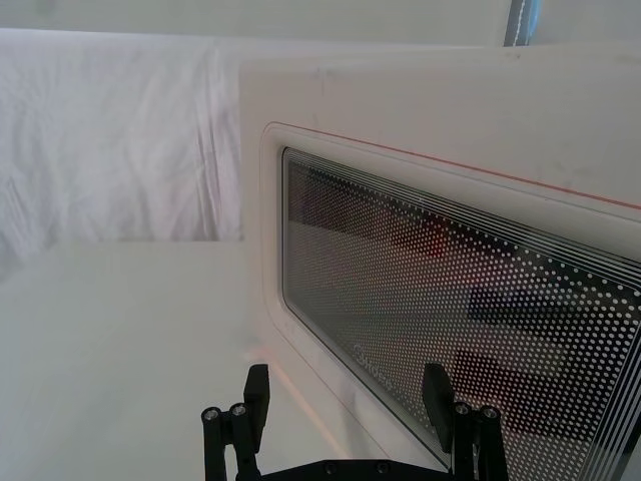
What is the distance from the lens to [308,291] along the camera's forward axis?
0.29 metres

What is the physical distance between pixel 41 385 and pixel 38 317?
11.7 cm

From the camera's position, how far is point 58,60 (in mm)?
579

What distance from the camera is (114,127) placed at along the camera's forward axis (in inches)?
24.27

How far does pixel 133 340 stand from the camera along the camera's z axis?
0.40 meters

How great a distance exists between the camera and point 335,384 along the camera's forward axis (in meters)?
0.27

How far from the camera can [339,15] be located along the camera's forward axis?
0.82m

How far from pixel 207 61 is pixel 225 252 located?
291mm

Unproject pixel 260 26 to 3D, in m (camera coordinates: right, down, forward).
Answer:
(-0.130, -0.447, 0.819)

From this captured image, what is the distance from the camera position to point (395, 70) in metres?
0.17

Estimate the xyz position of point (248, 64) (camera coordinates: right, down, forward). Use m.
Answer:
(-0.054, -0.128, 0.285)

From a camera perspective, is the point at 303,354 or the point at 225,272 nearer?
the point at 303,354

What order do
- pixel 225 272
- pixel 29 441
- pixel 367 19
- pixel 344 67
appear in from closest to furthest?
pixel 344 67
pixel 29 441
pixel 225 272
pixel 367 19

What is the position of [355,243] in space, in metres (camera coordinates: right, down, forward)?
(0.018, 0.001, 0.231)

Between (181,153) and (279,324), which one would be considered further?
(181,153)

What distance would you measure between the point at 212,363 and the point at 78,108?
478 millimetres

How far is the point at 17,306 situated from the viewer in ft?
1.44

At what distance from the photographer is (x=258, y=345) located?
38.9 cm

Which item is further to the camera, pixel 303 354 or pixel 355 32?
pixel 355 32

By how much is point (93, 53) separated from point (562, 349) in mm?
688

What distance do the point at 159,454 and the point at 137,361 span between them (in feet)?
0.37

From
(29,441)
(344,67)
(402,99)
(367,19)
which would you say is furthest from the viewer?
(367,19)

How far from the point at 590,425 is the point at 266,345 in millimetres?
274
